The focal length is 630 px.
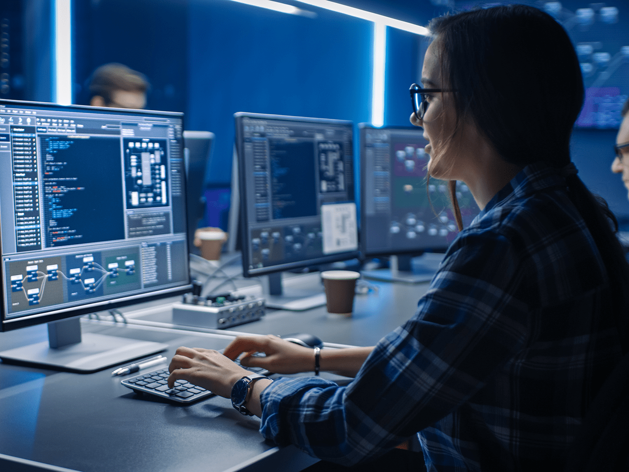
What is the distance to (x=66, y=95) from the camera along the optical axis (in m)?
3.16

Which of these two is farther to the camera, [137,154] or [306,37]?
[306,37]

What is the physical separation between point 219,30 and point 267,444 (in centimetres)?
348

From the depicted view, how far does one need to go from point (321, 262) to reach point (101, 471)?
125cm

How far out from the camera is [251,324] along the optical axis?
162 cm

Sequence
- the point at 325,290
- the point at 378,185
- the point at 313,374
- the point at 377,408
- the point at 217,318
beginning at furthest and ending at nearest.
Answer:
the point at 378,185
the point at 325,290
the point at 217,318
the point at 313,374
the point at 377,408

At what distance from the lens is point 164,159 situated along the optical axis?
138 cm

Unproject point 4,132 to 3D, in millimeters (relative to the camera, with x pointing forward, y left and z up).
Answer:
(1072, 543, 181)

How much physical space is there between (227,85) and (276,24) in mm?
643

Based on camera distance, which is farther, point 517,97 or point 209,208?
point 209,208

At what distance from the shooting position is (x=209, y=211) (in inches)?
157

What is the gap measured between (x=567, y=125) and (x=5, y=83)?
300 cm

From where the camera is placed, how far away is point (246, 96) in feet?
13.6

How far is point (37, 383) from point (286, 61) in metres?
3.64

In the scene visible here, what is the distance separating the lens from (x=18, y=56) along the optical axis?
125 inches

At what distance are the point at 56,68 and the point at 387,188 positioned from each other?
193 cm

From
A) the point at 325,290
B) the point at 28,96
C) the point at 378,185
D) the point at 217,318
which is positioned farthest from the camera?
the point at 28,96

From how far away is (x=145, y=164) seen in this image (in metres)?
1.33

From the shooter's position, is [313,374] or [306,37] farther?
[306,37]

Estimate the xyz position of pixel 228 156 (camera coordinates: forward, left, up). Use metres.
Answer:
(4.08, 0.56, 0.52)

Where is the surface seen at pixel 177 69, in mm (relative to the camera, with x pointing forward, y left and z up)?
(3721, 817, 996)

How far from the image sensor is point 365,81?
5142 mm

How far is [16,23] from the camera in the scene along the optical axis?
313 centimetres
